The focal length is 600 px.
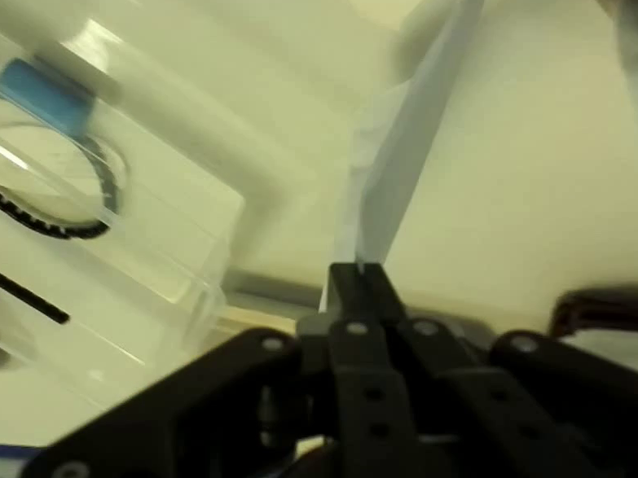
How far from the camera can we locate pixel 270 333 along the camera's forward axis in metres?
0.123

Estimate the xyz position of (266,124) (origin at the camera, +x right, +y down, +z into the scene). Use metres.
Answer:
(-0.037, -0.079, 0.412)

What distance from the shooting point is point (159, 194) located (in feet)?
1.551

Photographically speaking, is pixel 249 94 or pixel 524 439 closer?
pixel 524 439

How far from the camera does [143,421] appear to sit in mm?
94

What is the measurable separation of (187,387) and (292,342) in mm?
26

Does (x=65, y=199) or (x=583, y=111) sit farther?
(x=65, y=199)

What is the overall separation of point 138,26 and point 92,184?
14.9 cm

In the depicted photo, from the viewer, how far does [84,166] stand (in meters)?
0.472

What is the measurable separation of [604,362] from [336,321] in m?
0.053

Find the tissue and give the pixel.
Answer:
(415, 139)

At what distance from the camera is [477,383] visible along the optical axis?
104mm

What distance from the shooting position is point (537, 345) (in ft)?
0.409

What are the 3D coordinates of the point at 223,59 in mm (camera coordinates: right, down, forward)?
(-63, -119, 390)

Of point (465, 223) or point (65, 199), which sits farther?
point (65, 199)

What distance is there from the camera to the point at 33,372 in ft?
2.333

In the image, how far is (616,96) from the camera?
348 mm

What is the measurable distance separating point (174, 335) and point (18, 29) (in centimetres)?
30.7
